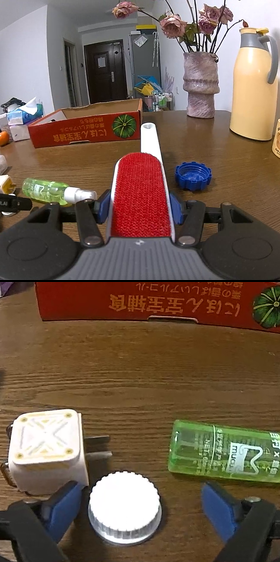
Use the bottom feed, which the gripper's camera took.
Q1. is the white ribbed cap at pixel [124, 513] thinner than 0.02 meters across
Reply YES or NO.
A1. NO

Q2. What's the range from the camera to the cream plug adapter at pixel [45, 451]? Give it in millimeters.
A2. approx. 145 millimeters

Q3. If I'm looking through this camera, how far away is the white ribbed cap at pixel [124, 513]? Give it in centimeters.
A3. approx. 14.1 centimeters

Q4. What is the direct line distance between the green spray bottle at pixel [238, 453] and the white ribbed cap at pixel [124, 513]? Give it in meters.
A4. approx. 0.072 meters

